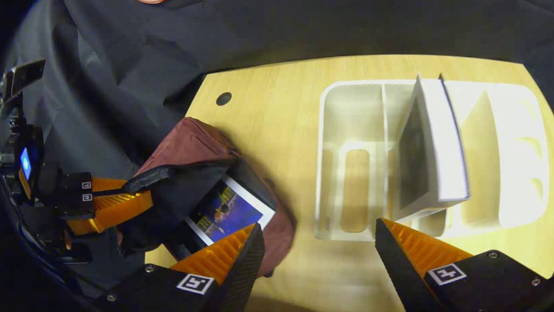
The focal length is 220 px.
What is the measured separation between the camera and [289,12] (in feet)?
1.236

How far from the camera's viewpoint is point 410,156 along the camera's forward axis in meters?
0.250

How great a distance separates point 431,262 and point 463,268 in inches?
0.81

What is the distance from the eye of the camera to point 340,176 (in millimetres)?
399

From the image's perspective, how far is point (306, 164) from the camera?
0.446 metres

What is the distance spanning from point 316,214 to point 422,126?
0.167 meters

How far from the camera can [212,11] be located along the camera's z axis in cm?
39.3

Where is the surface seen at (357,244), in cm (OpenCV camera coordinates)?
(13.4, 17.8, 33.9)

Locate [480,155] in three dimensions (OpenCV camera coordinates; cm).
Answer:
(30.2, 0.8, 22.6)

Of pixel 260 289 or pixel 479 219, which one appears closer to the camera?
pixel 479 219

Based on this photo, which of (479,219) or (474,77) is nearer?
(479,219)

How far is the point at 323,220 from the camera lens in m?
0.297

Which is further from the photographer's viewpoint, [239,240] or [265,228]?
[265,228]

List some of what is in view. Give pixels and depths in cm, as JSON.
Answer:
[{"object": "blue cover", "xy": [229, 209], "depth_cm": 42.1}, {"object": "open schoolbag", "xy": [192, 148], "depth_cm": 44.3}, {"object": "bookshelf", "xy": [349, 104], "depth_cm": 30.9}]

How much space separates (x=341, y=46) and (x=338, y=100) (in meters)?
0.296

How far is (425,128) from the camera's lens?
0.601ft

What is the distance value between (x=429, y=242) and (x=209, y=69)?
0.763 metres

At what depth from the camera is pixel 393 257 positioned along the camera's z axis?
101 mm
